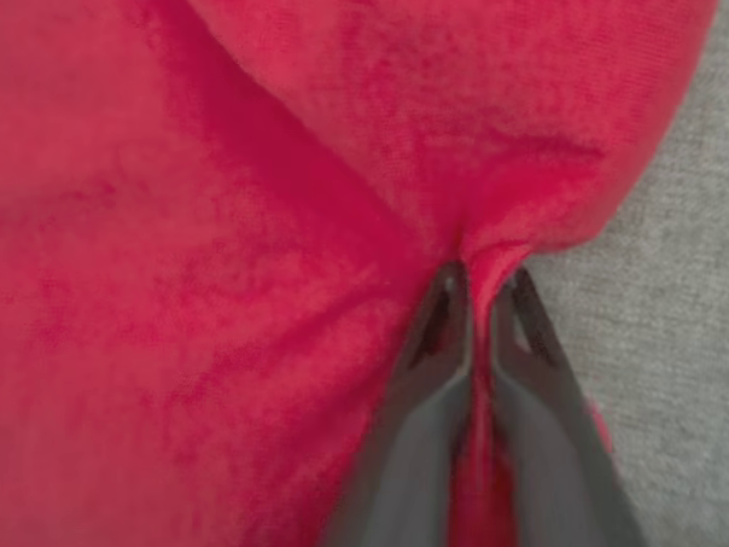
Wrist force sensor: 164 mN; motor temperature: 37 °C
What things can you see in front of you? I can see a red cloth, a grey fabric-like surface and the two fingers of my gripper.
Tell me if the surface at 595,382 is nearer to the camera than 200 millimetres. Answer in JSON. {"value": true}
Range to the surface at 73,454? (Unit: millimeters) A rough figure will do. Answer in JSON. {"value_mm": 105}
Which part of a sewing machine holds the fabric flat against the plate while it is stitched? The presser foot
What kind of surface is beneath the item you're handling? A grey, woven-looking surface
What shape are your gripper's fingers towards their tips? Tapered, narrowing at the tips
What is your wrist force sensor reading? The wrist force sensor reads 164 mN.
